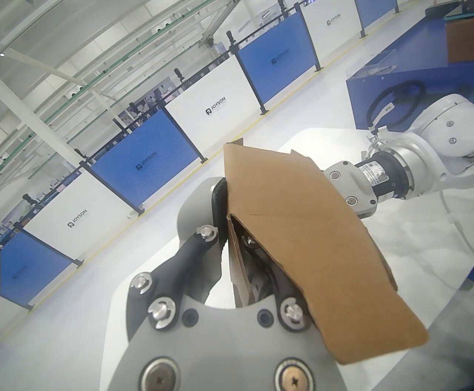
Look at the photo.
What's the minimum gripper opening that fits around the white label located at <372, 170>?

0.9 in.

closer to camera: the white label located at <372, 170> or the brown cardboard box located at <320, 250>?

The brown cardboard box.

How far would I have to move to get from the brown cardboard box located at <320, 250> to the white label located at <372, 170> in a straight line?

7.6 in.

